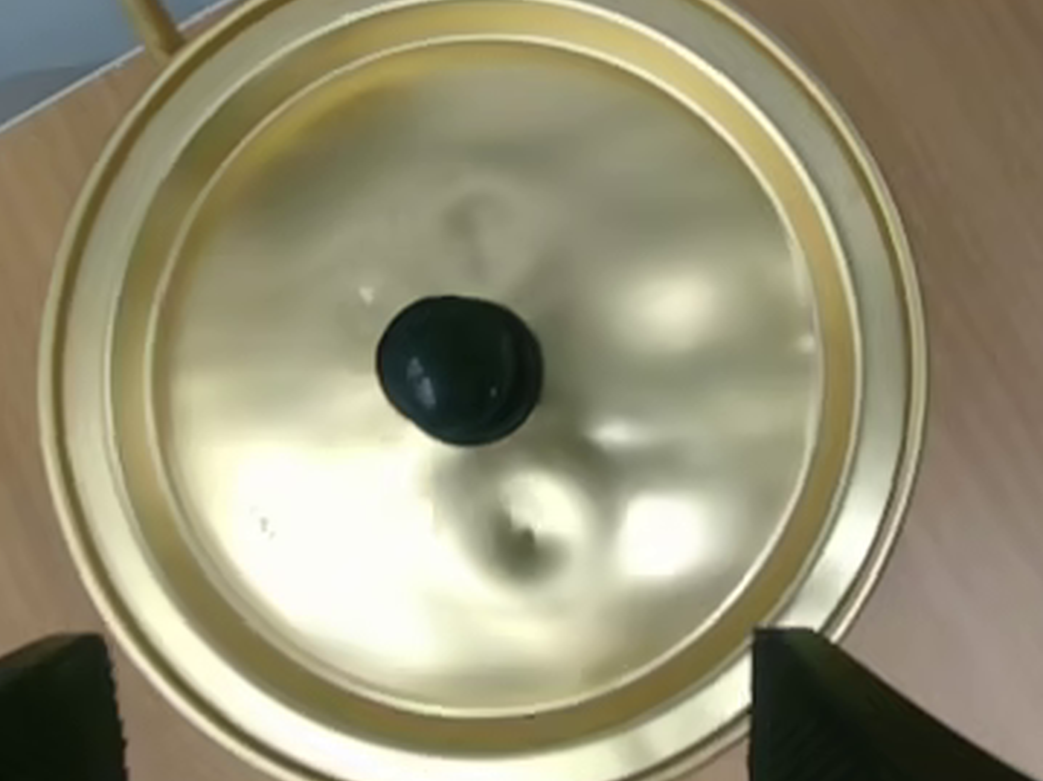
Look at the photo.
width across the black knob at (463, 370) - 0.030 m.
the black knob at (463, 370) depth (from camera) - 0.188 m.
